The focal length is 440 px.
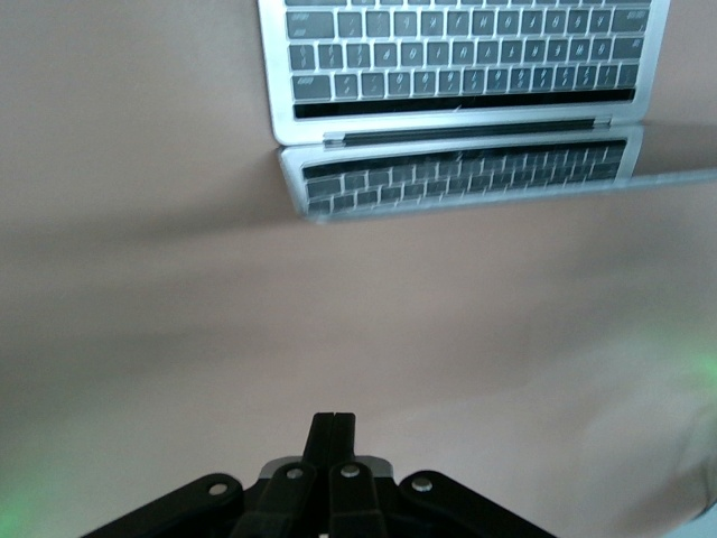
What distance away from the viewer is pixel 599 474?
556 mm

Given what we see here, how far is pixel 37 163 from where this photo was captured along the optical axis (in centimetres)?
27.1

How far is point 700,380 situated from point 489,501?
0.576 meters

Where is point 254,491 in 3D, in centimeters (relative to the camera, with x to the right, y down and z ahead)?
(-2.9, 5.9, 11.8)

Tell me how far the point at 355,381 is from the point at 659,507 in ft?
1.798

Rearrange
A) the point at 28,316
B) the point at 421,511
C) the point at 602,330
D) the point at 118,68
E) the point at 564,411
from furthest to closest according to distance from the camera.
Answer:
the point at 564,411 > the point at 602,330 > the point at 28,316 > the point at 118,68 > the point at 421,511

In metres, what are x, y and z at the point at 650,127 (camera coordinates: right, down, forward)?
(0.246, -0.125, 0.366)

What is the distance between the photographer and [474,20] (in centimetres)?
29.7

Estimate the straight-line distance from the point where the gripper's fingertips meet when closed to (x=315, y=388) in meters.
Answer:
0.231

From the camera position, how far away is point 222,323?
34.4 cm

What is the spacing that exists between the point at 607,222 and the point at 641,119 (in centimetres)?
9.1

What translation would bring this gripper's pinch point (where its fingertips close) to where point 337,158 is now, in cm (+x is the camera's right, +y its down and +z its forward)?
(-0.7, -14.5, 14.7)

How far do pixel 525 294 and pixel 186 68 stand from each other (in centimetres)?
33.1

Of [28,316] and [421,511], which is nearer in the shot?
[421,511]

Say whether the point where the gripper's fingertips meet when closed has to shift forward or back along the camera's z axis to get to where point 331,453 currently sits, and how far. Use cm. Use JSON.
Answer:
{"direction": "back", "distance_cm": 3.4}

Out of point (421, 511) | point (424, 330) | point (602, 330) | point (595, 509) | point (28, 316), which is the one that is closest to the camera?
point (421, 511)

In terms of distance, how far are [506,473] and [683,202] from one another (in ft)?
1.134

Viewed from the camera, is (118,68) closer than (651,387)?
Yes

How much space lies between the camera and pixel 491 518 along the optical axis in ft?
0.314

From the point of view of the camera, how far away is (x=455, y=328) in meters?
0.401

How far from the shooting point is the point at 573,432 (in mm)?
507

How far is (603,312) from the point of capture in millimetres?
442

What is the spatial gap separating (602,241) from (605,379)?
174 mm

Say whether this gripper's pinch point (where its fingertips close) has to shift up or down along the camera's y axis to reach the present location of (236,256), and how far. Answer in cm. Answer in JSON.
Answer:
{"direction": "up", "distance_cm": 7.6}

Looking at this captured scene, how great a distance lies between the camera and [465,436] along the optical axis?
18.15 inches

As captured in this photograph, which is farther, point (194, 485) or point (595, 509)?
point (595, 509)

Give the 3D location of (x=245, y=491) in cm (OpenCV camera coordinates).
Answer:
(-3.2, 5.9, 11.7)
